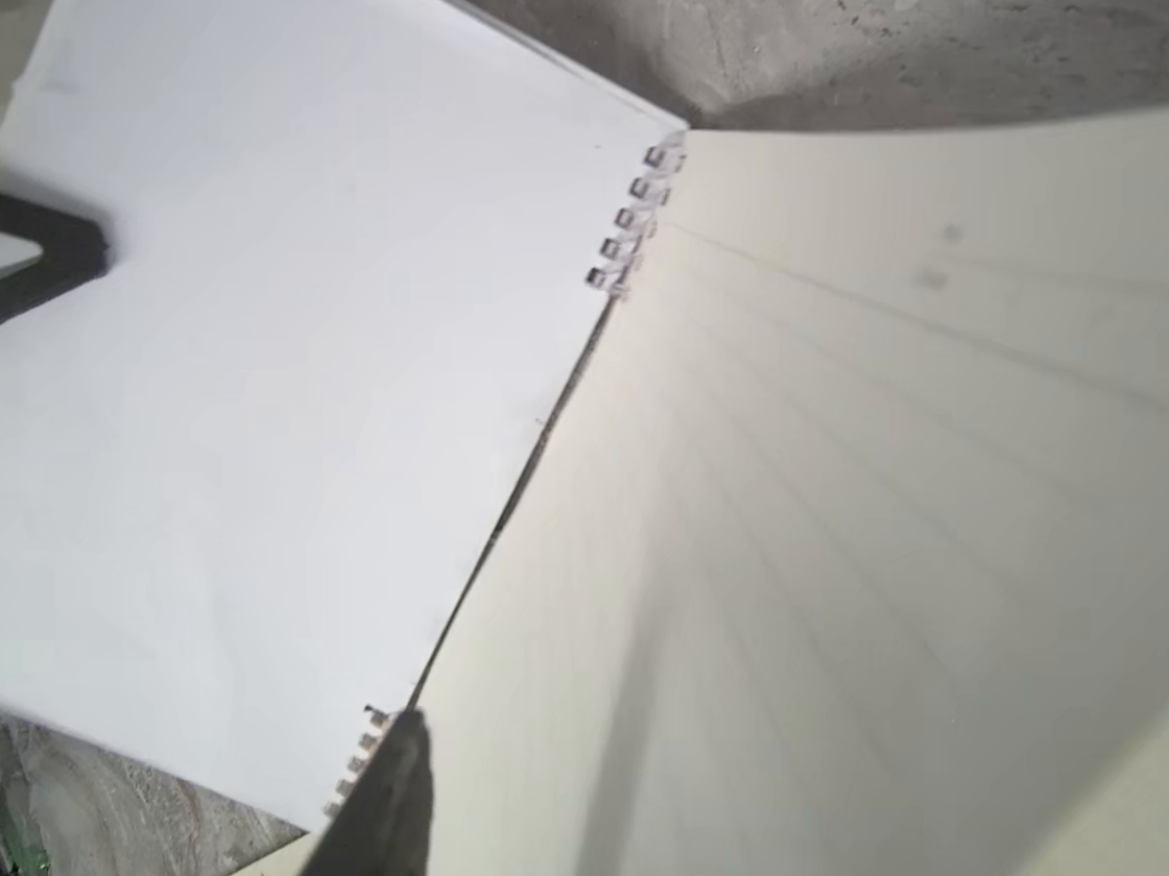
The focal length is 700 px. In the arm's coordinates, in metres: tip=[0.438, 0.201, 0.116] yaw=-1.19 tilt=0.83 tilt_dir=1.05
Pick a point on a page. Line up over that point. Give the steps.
Page: pixel (183, 501)
Spot straight below the gripper: (796, 618)
Offset right in the picture ≈ -0.180 m
Offset up in the picture ≈ 0.025 m
Picture right, in the arm's axes = (cos(yaw), sin(yaw)) = (cos(-1.19), sin(-1.19)) = (0.372, -0.928)
Picture up, in the arm's axes = (-sin(yaw), cos(yaw)) = (0.928, 0.372)
Move = offset right · picture right + offset up · picture up = -0.180 · (0.372, -0.928) + 0.025 · (0.928, 0.372) = (-0.044, 0.176) m
New position = tip + move = (0.438, 0.201) + (-0.044, 0.176) = (0.394, 0.377) m
Length of the move = √((-0.044)² + 0.176²) = 0.181 m
Already lined up (within 0.02 m)? 0.181 ≥ 0.02, so no
